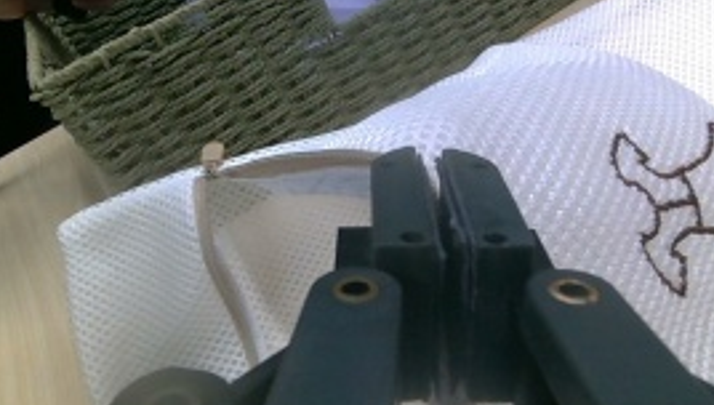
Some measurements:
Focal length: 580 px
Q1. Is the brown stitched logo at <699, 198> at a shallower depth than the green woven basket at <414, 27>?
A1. yes

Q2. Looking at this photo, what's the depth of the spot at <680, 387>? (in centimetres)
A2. 5.6 centimetres

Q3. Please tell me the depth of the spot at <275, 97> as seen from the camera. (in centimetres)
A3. 32.9 centimetres

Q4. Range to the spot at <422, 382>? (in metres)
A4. 0.085 metres

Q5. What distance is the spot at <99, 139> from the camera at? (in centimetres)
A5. 29.7 centimetres

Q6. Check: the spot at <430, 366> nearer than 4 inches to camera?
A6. yes

